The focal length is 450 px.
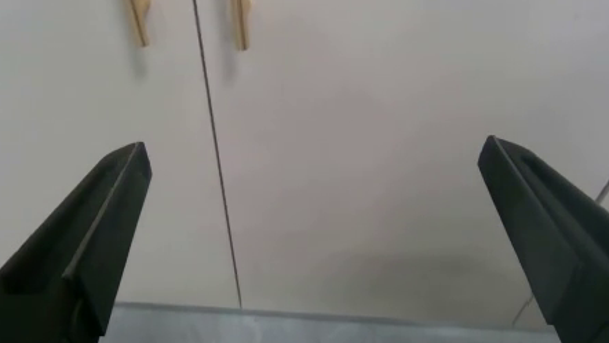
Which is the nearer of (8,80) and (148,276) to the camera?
(8,80)

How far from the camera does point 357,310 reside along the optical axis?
0.676 metres

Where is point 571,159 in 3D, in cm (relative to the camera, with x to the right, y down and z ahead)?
(25.1, -1.2, 42.9)

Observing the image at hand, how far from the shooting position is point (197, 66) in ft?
1.242

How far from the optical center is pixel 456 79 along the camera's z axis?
1.225 feet

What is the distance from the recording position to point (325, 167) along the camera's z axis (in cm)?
45.7

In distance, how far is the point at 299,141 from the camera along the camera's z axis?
1.420 feet

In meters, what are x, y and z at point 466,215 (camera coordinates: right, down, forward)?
(0.177, 0.048, 0.496)

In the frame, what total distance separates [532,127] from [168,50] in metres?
0.325

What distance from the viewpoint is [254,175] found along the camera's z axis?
0.473 m

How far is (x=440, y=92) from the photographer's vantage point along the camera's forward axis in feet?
1.261

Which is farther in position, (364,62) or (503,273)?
(503,273)

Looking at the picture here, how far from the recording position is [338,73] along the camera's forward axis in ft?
1.230

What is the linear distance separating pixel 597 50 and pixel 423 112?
0.136m

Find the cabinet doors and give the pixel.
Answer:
(397, 101)

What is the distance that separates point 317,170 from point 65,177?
289mm

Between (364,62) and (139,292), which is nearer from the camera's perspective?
(364,62)

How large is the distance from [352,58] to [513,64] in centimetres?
12.8
